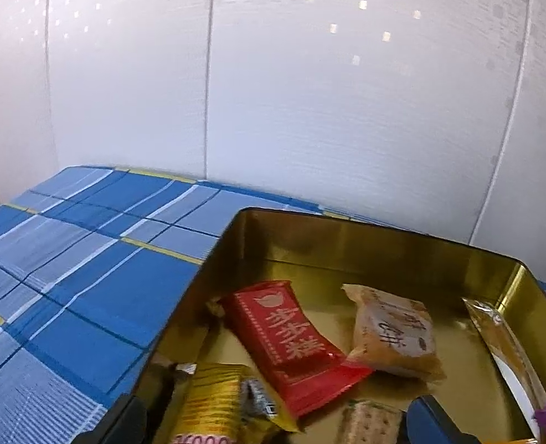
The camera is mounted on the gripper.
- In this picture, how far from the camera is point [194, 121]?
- about 47.4 centimetres
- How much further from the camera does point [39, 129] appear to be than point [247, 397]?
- about 45.4 centimetres
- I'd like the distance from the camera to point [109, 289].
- about 25.7 centimetres
